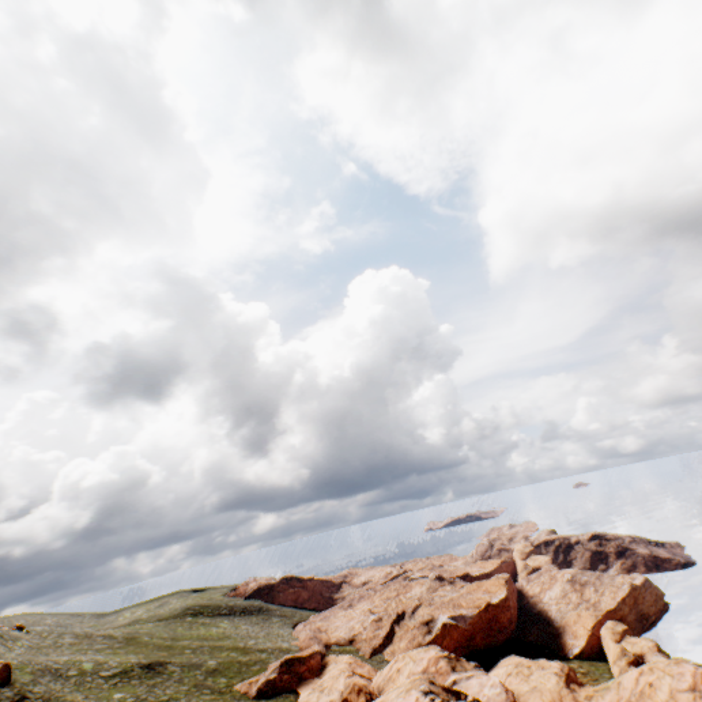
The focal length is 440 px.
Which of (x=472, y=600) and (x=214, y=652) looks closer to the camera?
(x=214, y=652)

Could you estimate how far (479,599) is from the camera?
73830mm

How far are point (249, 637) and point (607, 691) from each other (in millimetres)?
52261

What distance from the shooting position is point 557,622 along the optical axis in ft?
242

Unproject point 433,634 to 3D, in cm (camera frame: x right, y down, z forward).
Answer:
(1249, 4156, 6254)

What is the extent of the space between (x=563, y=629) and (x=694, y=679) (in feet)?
117

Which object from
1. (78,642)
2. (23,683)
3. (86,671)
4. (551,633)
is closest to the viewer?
(23,683)

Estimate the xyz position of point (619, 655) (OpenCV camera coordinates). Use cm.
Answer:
(3764, 4264, 5767)

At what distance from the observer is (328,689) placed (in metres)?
47.7

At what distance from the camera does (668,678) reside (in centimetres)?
4019

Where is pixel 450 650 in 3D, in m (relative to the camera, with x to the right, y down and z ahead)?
(15.02, 43.88, 62.29)

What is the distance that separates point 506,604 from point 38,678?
63366 millimetres

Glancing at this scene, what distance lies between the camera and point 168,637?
6892 centimetres

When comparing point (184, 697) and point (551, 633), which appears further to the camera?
point (551, 633)

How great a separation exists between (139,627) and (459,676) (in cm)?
5405

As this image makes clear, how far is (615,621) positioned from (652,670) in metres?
29.0

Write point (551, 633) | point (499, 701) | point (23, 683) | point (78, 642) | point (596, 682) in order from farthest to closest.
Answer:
point (551, 633)
point (78, 642)
point (596, 682)
point (23, 683)
point (499, 701)

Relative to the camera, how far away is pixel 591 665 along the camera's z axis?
61.0m

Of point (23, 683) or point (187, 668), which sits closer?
point (23, 683)

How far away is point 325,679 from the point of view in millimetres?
50502

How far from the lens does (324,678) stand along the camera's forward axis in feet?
168

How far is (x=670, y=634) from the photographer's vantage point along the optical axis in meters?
67.4

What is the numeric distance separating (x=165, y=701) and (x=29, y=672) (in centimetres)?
1381
